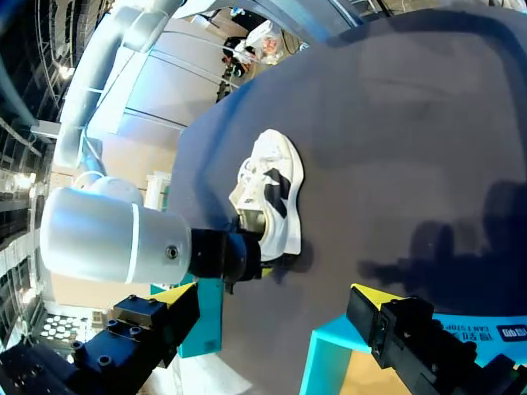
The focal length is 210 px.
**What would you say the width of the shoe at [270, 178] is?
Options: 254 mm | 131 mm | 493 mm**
131 mm

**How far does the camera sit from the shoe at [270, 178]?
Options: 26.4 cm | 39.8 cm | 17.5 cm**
39.8 cm

